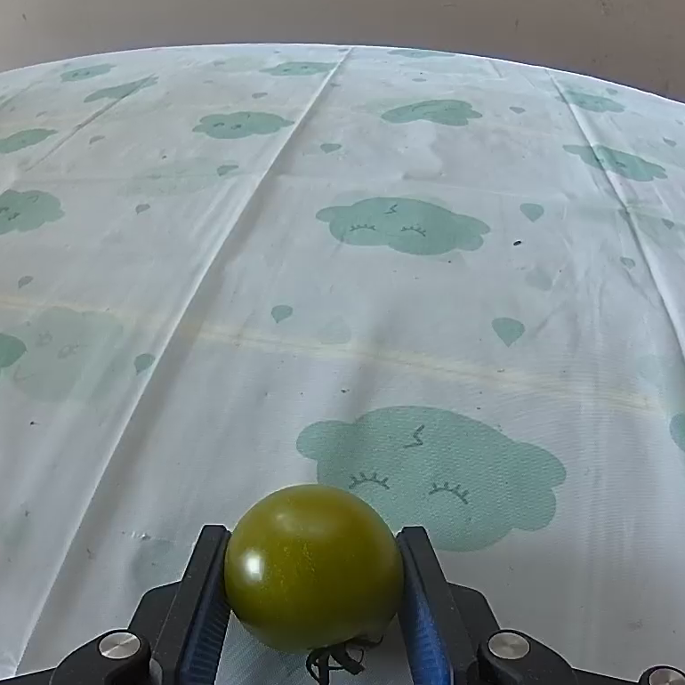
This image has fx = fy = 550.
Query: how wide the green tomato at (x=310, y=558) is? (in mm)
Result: 35 mm
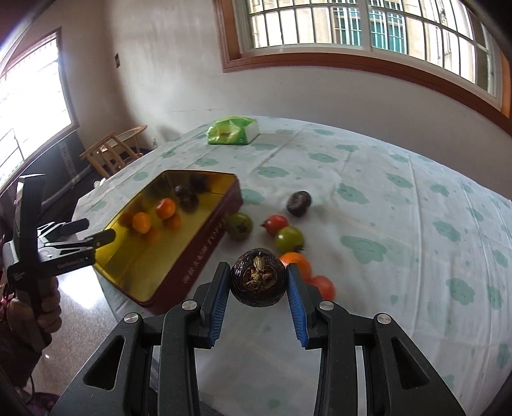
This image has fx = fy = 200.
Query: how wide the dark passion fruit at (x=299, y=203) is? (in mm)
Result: 34 mm
